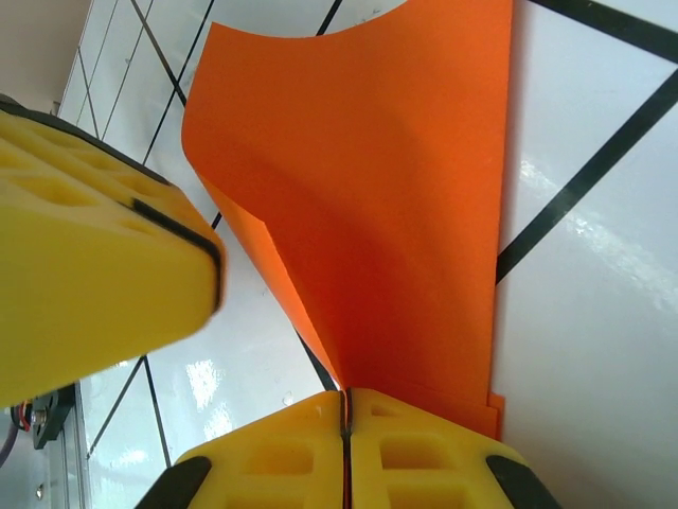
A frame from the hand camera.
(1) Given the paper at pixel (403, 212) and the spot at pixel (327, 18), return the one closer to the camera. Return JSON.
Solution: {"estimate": "paper at pixel (403, 212)"}
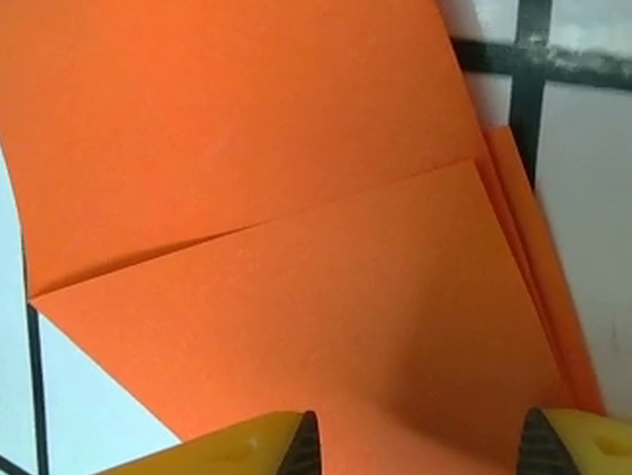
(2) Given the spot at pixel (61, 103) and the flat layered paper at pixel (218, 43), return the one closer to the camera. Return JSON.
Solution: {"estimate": "flat layered paper at pixel (218, 43)"}
